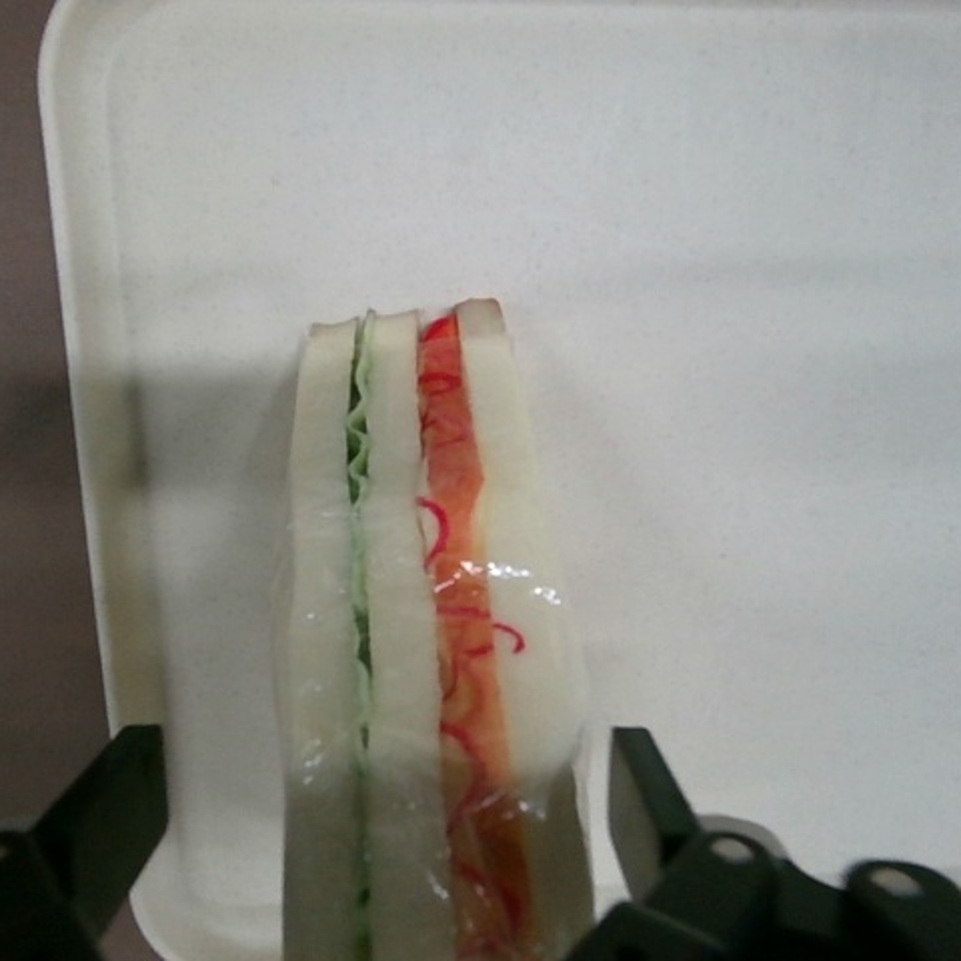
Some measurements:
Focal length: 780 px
(1) Is the cream tray at pixel column 807, row 401 positioned to the left or right of the gripper in this frame?
Solution: right
(2) What's the forward offset of the cream tray at pixel column 807, row 401 from the fingertips along the tool axis (cm)?
Solution: roughly 5.0cm
(3) Q: lateral offset of the sandwich at pixel column 417, row 663 from the end effector's fingertips. [cm]
Solution: right 0.6cm
(4) From the hand camera, give the sandwich at pixel column 417, row 663's vertical offset from the gripper centerline. [cm]
Solution: up 2.8cm
